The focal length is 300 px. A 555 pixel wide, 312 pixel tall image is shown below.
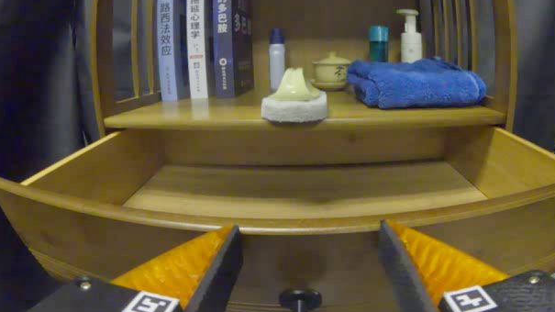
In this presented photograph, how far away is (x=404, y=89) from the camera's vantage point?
345 millimetres

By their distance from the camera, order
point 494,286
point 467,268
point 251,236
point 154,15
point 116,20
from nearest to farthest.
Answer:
point 494,286 → point 467,268 → point 251,236 → point 154,15 → point 116,20

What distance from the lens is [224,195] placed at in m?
0.41

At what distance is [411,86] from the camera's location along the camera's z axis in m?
0.34

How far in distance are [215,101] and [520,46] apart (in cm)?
84.9

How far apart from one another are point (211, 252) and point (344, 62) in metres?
0.51

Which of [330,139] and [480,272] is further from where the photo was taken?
[330,139]

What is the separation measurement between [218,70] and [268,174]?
0.23 metres

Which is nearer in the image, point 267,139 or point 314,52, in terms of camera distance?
point 267,139

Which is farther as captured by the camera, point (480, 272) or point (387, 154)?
point (387, 154)

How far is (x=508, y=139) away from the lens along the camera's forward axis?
274 millimetres

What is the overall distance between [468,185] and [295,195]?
248mm

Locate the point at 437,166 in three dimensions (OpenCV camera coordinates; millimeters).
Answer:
(259, 27, 445)

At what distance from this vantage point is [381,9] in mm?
575

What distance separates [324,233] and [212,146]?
0.37 m

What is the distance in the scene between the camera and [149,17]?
445 mm

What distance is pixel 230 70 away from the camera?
50.6 cm

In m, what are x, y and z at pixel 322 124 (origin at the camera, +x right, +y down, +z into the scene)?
(0.050, -0.040, 0.329)

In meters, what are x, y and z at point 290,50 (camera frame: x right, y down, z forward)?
(0.025, -0.271, 0.635)

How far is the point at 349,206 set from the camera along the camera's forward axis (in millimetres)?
365

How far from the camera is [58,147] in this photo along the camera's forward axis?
2.101ft

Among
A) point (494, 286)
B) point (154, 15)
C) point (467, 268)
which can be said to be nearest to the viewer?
point (494, 286)

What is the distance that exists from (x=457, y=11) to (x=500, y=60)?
0.512 feet
